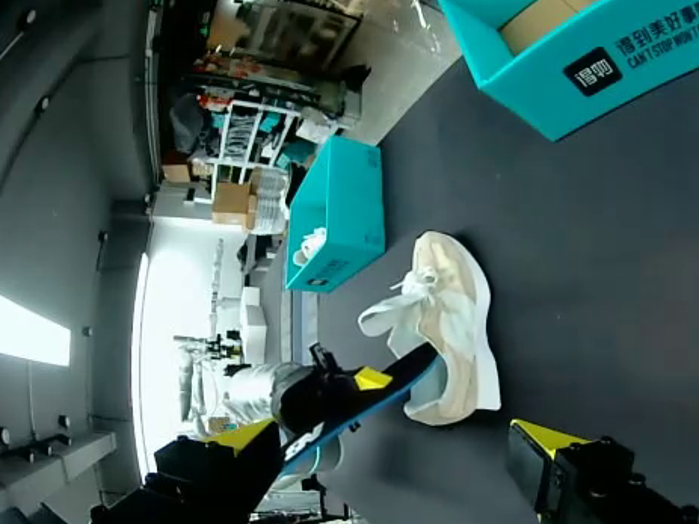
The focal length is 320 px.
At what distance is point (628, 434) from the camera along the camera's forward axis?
0.18 m

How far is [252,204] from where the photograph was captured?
9.578 ft

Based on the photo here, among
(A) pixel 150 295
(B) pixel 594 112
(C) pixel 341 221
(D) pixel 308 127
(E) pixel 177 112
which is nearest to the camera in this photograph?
(B) pixel 594 112

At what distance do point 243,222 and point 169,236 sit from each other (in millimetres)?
2548

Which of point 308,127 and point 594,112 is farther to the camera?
point 308,127

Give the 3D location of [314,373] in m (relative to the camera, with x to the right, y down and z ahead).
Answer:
(-0.050, 0.150, 0.411)

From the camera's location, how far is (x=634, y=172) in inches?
8.81

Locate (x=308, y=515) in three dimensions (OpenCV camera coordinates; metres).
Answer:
(-0.426, 2.049, 1.992)

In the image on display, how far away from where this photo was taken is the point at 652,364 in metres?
0.18

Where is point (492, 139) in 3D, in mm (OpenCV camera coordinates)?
(214, -199, 434)

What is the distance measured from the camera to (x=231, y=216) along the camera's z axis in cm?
290.8

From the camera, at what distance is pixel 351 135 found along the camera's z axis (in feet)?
11.13

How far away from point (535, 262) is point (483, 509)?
1.189 feet

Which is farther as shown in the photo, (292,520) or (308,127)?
(308,127)

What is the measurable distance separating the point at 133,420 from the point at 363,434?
15.751 feet

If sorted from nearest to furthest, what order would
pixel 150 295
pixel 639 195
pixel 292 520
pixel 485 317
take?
pixel 639 195 < pixel 485 317 < pixel 292 520 < pixel 150 295

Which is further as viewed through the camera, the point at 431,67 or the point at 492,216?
the point at 431,67

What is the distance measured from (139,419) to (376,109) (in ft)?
16.83

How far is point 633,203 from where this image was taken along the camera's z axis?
22.6cm

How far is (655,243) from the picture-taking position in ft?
0.65

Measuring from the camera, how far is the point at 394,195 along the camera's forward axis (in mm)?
691

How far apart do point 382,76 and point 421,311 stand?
3.20 meters

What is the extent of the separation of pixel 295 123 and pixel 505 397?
385.7 cm
